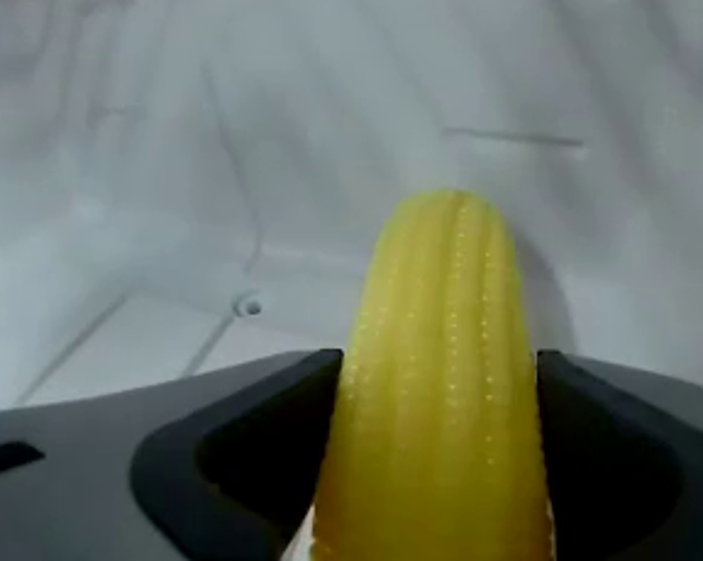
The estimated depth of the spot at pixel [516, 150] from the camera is twelve centimetres.
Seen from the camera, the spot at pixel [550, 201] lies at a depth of thirteen centimetres.
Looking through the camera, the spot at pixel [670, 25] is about seven centimetres away.
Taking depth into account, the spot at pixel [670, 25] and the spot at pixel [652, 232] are eight centimetres apart.
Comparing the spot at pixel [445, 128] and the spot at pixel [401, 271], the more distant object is the spot at pixel [445, 128].
